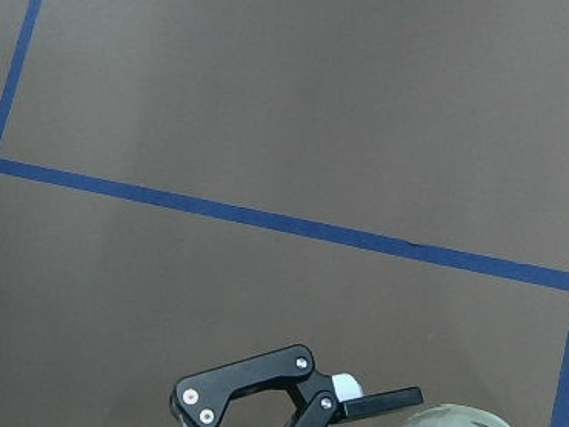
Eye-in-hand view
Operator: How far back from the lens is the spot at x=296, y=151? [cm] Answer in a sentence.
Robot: It's about 44.2 centimeters away.
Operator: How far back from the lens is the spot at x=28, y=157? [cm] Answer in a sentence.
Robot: It's about 49.7 centimeters away.
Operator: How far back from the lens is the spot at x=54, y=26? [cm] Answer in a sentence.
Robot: It's about 51.2 centimeters away.
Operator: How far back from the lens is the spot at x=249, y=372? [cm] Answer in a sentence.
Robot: It's about 28.3 centimeters away.
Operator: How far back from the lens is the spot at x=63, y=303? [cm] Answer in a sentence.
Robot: It's about 46.7 centimeters away.
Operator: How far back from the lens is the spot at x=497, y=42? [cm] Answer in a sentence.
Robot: It's about 41.9 centimeters away.
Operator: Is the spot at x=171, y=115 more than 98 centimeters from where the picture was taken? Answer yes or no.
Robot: No.
